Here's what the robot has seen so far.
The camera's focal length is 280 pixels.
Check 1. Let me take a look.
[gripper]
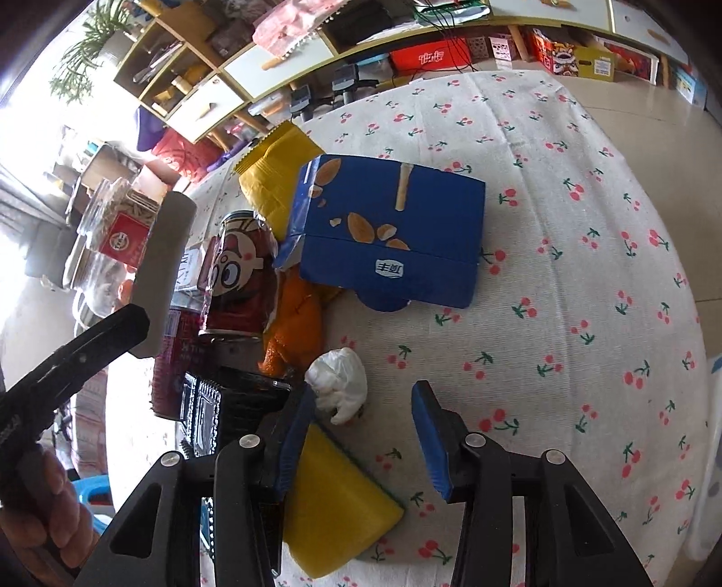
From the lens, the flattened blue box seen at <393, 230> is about 12 centimetres away.
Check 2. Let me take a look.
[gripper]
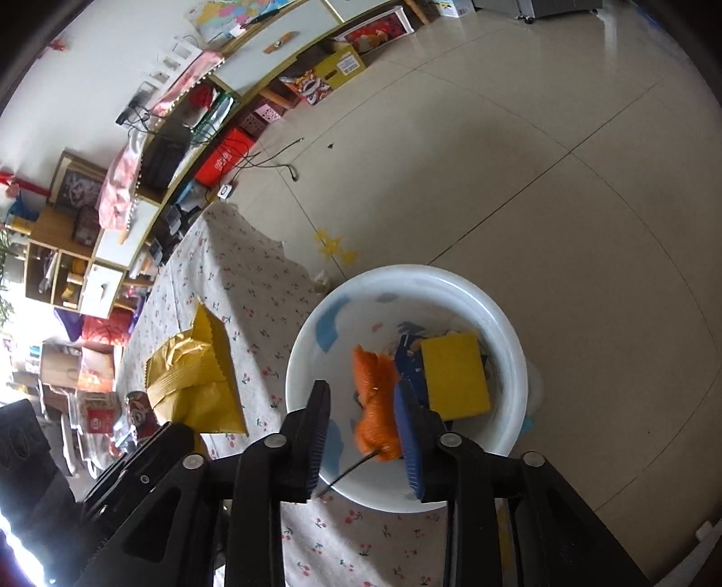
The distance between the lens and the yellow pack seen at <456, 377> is 26 centimetres.
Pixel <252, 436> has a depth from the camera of 23 centimetres.
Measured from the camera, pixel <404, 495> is 17 centimetres away.
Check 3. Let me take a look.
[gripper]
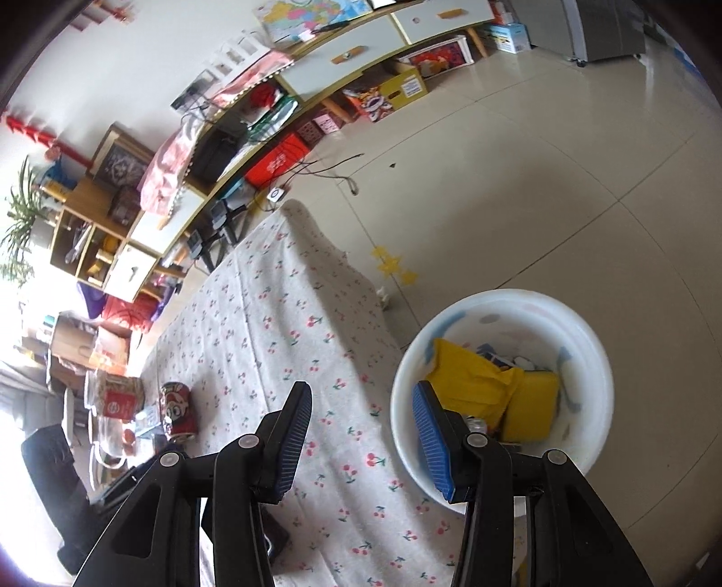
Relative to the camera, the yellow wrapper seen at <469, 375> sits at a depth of 24 centimetres.
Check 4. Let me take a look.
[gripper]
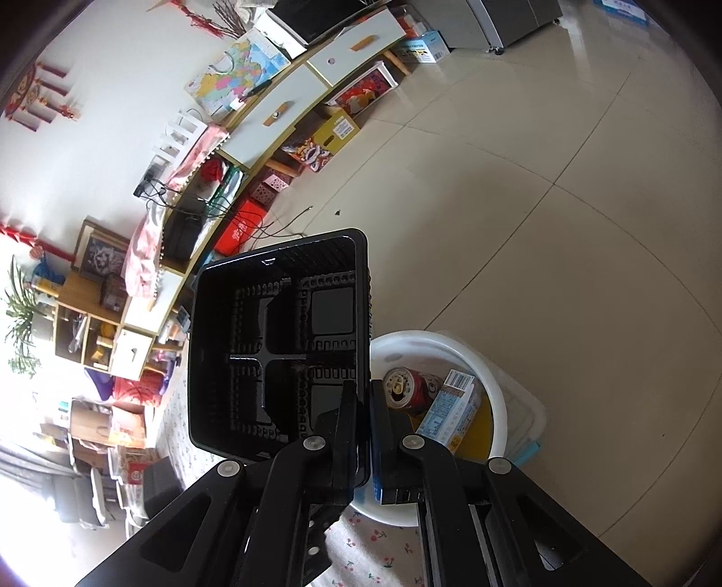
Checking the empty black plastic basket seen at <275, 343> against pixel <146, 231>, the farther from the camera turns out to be pixel <146, 231>.
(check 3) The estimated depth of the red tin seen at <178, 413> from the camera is 30 centimetres.
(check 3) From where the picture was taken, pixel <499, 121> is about 60 centimetres away.
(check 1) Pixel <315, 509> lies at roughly 10 centimetres from the camera.
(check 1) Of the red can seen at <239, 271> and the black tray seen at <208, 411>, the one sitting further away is the red can.
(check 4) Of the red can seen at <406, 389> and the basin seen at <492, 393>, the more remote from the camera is the red can.
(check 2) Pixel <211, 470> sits 6 centimetres from the camera.
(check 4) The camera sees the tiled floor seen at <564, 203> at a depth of 45 centimetres.
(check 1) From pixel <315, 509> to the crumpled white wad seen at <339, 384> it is 6 centimetres.
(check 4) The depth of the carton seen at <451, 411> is 26 centimetres.
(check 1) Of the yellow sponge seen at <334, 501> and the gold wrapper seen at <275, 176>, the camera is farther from the gold wrapper.
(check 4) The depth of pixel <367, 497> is 22 centimetres.
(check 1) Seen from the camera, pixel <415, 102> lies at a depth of 18 centimetres.
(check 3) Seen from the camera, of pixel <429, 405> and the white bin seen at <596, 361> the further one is the white bin seen at <596, 361>.
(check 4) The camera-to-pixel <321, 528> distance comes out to 15 centimetres.
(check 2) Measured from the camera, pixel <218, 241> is 33 centimetres away.
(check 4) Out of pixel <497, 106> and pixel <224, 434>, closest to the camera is pixel <224, 434>.
